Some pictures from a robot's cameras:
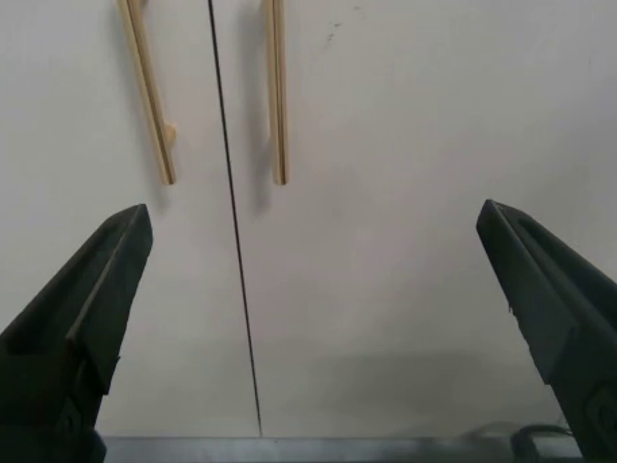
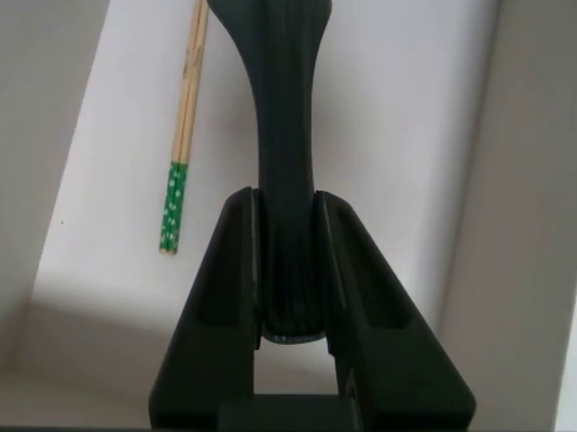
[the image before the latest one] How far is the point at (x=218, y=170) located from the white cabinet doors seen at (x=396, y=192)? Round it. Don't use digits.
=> fourteen centimetres
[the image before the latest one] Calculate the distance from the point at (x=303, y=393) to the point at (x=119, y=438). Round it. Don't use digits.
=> twenty-nine centimetres
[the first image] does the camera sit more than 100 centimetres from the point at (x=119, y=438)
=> no
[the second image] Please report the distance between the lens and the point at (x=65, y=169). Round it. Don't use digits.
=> thirty-three centimetres
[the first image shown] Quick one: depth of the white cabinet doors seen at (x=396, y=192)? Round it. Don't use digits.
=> thirty-four centimetres
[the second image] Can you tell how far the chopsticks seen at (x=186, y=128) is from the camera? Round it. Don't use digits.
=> thirty-four centimetres
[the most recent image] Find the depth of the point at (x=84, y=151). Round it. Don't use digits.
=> thirty-four centimetres
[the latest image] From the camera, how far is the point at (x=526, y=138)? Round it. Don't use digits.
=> twenty-six centimetres
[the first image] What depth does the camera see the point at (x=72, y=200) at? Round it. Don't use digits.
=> thirty-three centimetres
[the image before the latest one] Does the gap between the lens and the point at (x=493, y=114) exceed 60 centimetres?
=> no
